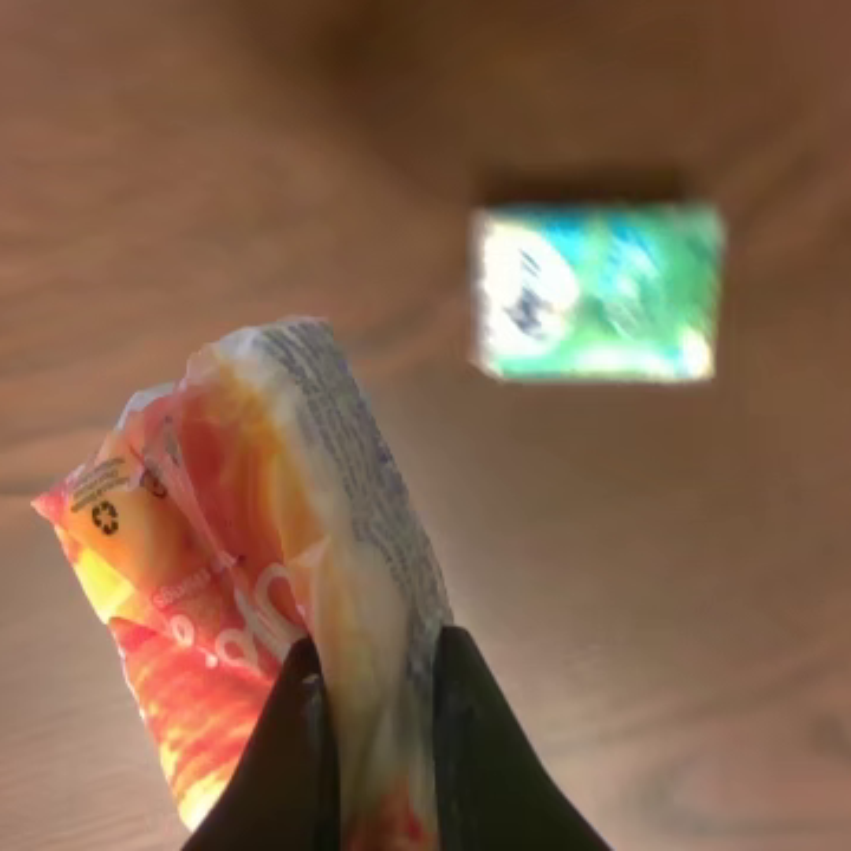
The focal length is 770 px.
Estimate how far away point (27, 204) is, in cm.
26.5
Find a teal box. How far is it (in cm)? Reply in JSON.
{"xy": [599, 275], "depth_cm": 24.4}
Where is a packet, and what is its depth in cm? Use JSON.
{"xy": [320, 575], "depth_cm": 8.7}
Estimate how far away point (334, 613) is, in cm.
8.5
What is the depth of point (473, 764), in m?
0.064
